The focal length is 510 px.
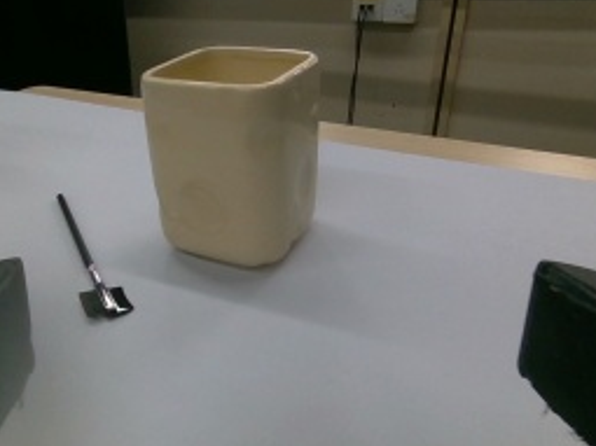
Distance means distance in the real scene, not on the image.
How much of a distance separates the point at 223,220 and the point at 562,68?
1.328 m

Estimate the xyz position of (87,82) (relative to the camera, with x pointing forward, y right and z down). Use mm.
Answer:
(1303, -562, -376)

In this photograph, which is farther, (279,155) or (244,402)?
(279,155)

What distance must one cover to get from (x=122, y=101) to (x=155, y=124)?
0.449m

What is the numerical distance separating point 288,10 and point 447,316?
141.2cm

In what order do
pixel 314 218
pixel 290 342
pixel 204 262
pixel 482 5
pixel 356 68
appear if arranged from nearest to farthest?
pixel 290 342 → pixel 204 262 → pixel 314 218 → pixel 482 5 → pixel 356 68

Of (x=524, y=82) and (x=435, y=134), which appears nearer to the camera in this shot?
(x=524, y=82)

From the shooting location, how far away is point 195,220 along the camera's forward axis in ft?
0.940

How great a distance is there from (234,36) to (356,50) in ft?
1.280

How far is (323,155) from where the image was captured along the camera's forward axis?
0.448m

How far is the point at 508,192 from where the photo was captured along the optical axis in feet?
1.273

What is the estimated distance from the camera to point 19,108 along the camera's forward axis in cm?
57.3

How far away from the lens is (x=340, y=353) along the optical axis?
9.53 inches

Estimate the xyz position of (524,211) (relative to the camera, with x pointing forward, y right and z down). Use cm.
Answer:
(36.3, 15.0, -0.7)

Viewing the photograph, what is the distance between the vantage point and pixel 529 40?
1.352 m

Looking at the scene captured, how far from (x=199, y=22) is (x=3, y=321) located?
170.7cm

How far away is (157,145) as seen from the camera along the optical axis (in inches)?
10.71

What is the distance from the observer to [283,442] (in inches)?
7.81

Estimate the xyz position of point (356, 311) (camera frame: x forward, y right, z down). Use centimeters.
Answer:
(26.9, 2.9, 4.6)

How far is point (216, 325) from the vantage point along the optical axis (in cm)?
25.6

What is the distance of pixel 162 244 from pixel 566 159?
373mm

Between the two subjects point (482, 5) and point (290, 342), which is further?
point (482, 5)

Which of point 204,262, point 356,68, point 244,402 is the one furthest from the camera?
point 356,68
